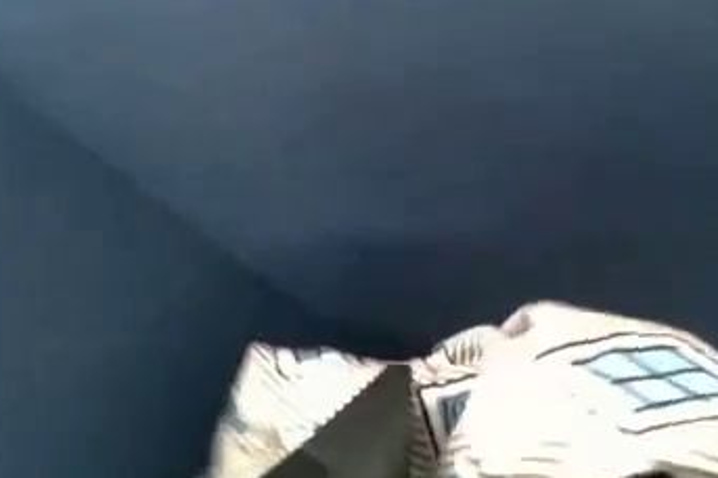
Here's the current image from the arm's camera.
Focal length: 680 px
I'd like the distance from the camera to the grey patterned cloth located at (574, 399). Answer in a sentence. Along the camera's viewing axis, the grey patterned cloth located at (574, 399) is 8.0cm out.
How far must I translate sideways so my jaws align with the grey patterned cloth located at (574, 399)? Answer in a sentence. Laterally, the grey patterned cloth located at (574, 399) lies away from the gripper tips by 1.0cm to the right.
